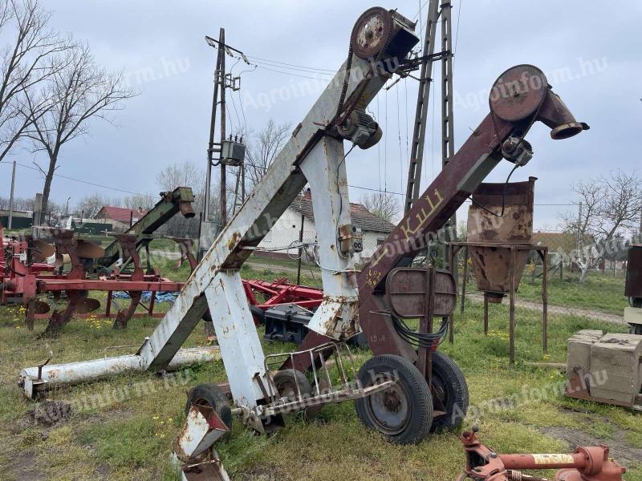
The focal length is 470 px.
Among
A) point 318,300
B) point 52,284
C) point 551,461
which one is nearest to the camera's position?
point 551,461

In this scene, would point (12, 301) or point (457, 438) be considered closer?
point (457, 438)

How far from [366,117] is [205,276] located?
187 centimetres

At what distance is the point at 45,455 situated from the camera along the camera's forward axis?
135 inches

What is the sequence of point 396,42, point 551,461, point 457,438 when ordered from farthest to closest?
point 457,438
point 396,42
point 551,461

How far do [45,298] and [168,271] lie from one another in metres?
6.84

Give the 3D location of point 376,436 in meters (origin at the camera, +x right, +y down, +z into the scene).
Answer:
(0.44, 1.55, 3.69)

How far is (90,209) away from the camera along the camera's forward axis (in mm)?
58531

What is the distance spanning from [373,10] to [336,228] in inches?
57.5

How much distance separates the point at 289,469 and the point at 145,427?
4.58 ft

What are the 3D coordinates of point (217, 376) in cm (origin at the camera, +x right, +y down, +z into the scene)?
(-119, 155, 533)

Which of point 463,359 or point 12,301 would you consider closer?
point 463,359

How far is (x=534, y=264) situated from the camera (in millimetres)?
19000

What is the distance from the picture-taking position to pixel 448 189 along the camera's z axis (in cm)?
409

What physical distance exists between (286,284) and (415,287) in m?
5.98

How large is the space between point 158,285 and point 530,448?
5772 mm

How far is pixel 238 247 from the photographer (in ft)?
12.3

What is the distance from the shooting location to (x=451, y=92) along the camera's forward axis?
985 cm

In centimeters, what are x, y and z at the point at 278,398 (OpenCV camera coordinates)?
(-33, 121, 358)

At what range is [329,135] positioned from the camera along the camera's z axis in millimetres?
3365

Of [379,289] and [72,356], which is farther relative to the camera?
[72,356]

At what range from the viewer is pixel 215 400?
3.38m

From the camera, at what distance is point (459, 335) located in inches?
316
